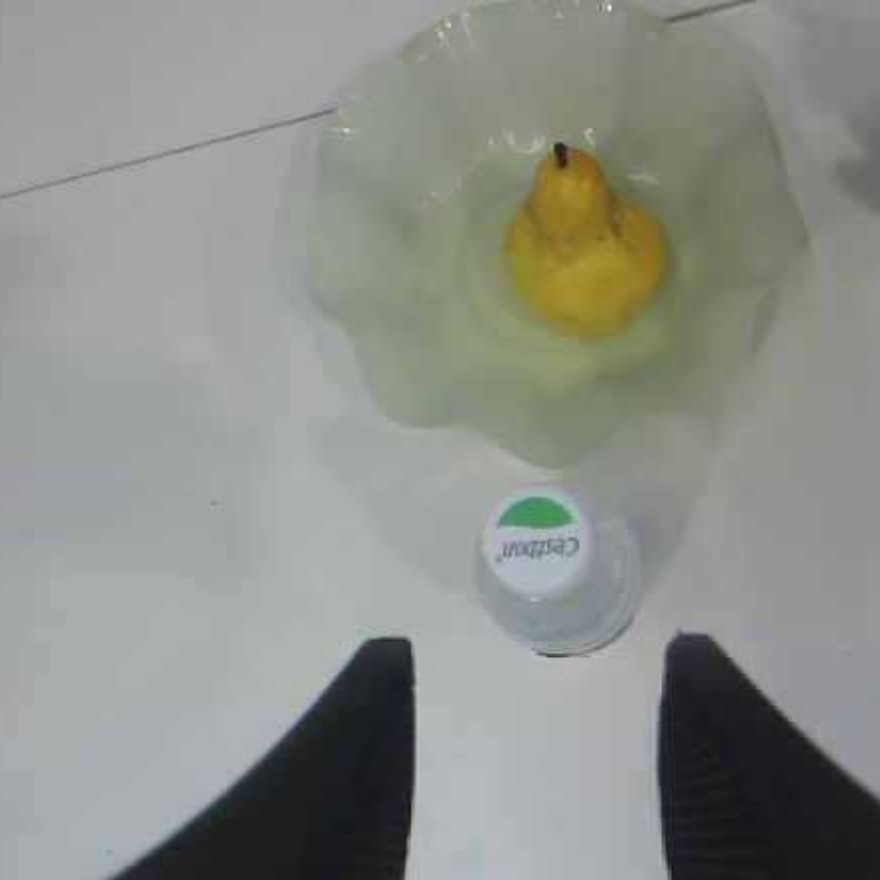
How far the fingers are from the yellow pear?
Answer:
32 cm
